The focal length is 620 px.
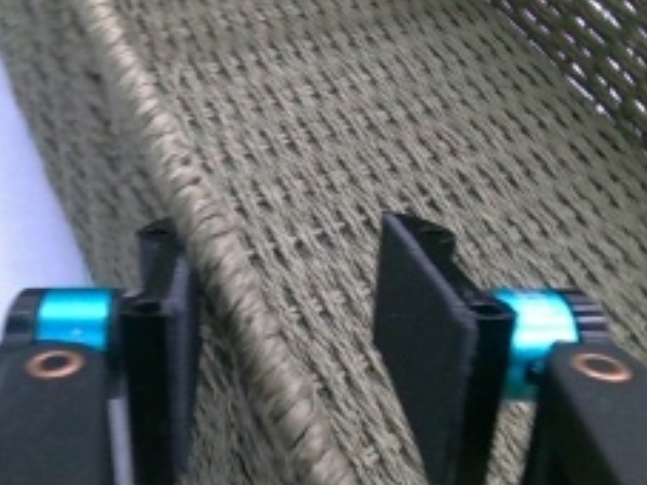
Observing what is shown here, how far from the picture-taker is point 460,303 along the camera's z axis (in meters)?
0.08

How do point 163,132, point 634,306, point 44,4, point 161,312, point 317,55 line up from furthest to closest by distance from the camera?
point 317,55
point 634,306
point 44,4
point 163,132
point 161,312

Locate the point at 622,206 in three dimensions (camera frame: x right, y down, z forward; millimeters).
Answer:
(130, -15, 293)

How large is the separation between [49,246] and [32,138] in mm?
52

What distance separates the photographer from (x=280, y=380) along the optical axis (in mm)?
83

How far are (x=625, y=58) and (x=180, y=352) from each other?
306 mm

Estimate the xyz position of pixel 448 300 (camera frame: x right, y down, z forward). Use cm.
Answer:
(1.6, 0.8, 8.6)

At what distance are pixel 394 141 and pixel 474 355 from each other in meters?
0.21

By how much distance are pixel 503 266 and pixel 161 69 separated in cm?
16.6

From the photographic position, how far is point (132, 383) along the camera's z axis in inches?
3.05

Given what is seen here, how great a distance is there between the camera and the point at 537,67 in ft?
1.11

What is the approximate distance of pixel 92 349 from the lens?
2.81 inches

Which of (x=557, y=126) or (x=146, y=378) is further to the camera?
(x=557, y=126)

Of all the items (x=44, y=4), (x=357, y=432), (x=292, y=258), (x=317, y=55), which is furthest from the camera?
(x=317, y=55)

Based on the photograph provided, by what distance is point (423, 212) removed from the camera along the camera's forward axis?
0.26 m

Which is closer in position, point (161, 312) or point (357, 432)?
point (161, 312)

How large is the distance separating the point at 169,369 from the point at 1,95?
22.3 cm

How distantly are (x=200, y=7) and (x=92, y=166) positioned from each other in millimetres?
166

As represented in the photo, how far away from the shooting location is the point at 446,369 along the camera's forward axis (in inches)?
3.40

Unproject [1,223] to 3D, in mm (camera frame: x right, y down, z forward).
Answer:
(-117, -7, 212)

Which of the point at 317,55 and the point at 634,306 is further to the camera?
the point at 317,55

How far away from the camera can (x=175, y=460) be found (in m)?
0.08

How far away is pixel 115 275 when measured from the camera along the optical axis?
0.558 ft
